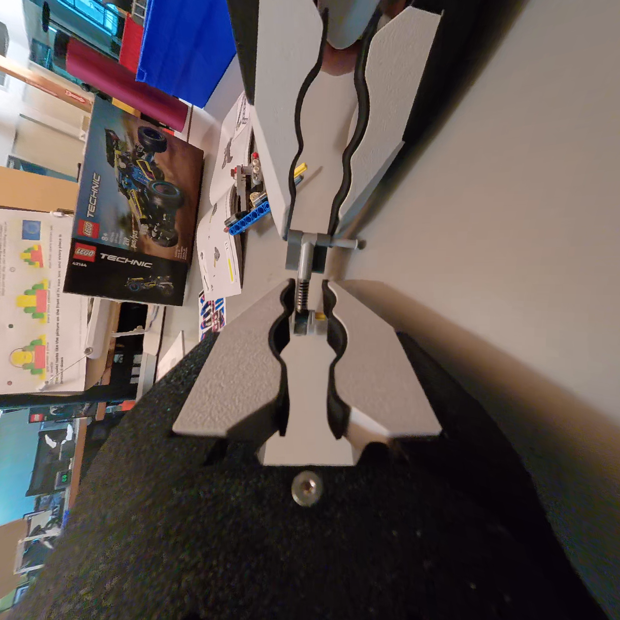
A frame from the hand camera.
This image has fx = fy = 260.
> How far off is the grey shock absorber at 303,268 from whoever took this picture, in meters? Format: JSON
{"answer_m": 0.15}
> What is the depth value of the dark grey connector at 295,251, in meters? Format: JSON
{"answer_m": 0.15}
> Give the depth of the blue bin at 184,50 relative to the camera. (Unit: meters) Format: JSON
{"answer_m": 0.37}
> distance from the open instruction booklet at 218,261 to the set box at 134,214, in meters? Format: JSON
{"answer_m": 0.17}
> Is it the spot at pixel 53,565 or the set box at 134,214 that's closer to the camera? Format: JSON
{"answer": "spot at pixel 53,565"}
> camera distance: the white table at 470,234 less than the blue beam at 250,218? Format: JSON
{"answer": true}
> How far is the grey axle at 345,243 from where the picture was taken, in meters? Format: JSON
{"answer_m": 0.15}
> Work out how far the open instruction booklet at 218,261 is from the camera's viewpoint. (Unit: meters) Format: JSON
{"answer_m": 0.29}
